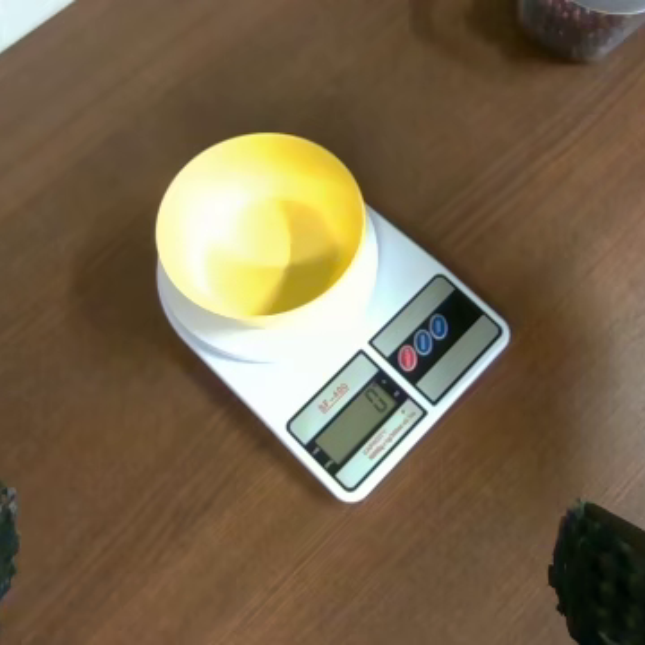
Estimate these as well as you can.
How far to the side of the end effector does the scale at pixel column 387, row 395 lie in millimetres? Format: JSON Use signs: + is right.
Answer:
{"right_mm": 57}
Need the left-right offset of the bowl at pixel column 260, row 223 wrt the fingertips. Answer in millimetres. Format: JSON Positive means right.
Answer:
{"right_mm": -22}
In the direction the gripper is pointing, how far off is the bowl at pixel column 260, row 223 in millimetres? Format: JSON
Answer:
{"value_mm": 297}
